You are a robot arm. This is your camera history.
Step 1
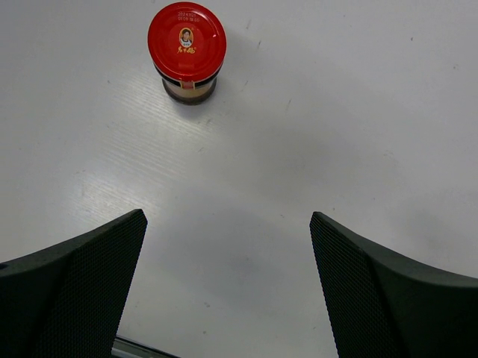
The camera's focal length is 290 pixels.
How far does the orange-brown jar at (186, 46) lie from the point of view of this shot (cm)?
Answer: 24.4 centimeters
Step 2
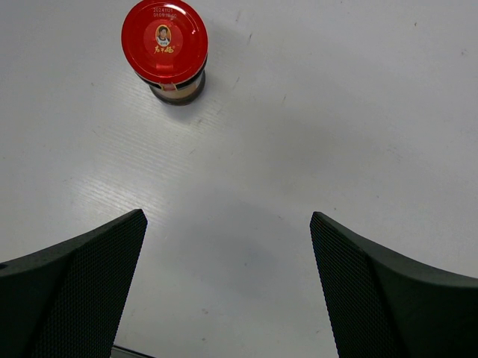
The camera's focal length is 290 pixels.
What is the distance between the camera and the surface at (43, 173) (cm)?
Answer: 34.5 centimeters
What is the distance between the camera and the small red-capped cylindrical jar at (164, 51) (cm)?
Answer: 22.4 centimeters
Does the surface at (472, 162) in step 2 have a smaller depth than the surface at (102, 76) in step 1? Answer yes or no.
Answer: No
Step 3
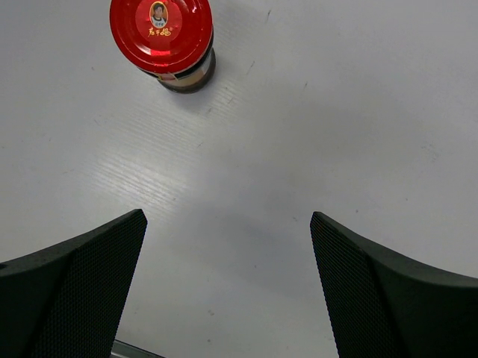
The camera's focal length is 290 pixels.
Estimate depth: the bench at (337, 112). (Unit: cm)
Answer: 33.4 centimeters
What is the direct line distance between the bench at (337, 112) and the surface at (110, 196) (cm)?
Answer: 27.8 centimeters
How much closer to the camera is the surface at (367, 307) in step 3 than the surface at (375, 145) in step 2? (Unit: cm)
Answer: 30.9 centimeters
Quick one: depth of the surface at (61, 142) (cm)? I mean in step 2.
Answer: 34.4 centimeters
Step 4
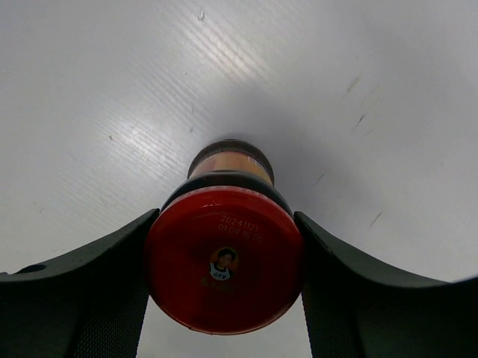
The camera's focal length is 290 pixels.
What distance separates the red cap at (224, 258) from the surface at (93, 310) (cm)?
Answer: 4.6 centimeters
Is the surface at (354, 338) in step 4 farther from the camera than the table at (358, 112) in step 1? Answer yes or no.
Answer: No
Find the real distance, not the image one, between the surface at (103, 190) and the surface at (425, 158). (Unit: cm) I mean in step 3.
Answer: 38.3 centimeters
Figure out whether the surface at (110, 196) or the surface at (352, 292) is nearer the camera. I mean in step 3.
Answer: The surface at (352, 292)
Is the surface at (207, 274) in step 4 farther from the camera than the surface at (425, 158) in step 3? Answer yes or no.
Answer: No
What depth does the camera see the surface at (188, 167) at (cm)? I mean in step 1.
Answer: 38.2 centimeters
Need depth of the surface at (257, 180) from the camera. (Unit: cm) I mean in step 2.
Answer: 37.8 centimeters
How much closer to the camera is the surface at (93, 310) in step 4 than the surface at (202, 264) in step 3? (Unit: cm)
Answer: 27.6 centimeters
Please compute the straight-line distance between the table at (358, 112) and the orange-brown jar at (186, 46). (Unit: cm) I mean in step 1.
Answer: 27.0 centimeters
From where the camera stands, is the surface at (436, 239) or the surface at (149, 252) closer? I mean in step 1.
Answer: The surface at (149, 252)
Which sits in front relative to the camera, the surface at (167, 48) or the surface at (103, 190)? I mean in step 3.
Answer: The surface at (167, 48)
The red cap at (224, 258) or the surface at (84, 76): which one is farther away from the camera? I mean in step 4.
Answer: The surface at (84, 76)
